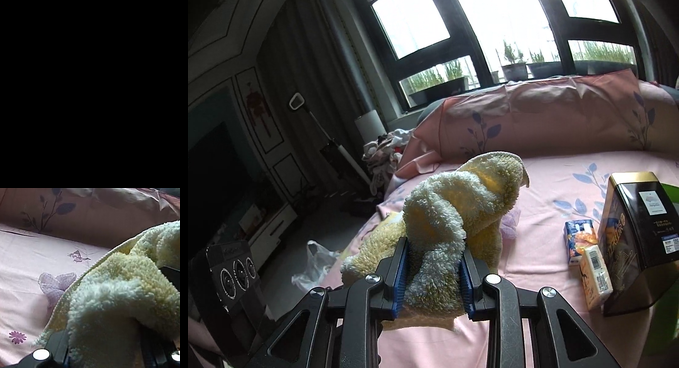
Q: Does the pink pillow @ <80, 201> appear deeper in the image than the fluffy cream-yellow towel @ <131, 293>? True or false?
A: true
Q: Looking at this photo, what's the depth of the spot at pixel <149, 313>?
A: 8.8 cm
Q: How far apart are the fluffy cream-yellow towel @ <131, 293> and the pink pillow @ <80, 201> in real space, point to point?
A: 56.1 cm
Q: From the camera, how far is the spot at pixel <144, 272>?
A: 9.8 cm
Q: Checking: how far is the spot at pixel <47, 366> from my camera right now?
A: 7.7 cm
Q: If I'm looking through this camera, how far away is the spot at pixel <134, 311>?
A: 8.9 cm
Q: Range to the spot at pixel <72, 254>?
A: 51.1 cm
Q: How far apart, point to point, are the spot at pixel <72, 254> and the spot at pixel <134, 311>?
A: 43.2 cm
